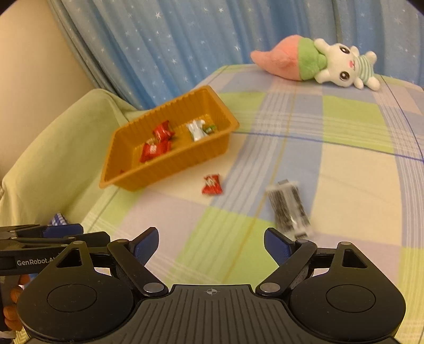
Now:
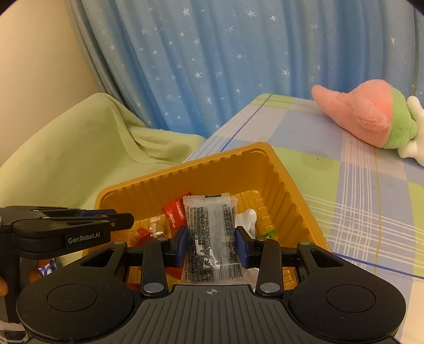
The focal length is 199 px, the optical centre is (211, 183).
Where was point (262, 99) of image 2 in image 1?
[221, 69]
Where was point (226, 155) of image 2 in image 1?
[185, 95]
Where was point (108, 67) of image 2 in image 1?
[100, 67]
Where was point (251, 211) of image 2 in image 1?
[201, 120]
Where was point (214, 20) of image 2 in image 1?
[180, 18]
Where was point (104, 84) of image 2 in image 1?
[98, 81]
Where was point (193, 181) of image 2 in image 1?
[169, 113]
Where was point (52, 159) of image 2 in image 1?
[62, 147]
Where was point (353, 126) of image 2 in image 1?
[277, 70]
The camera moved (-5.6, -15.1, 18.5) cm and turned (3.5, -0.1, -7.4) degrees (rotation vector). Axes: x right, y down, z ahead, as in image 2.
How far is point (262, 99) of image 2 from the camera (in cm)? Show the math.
Same point in image 1: (221, 69)
Lens distortion: too large to triangulate
Depth ≈ 53.3 cm
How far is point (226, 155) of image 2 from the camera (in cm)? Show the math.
Same point in image 1: (185, 95)
Lens distortion: too large to triangulate
Depth ≈ 26.8 cm
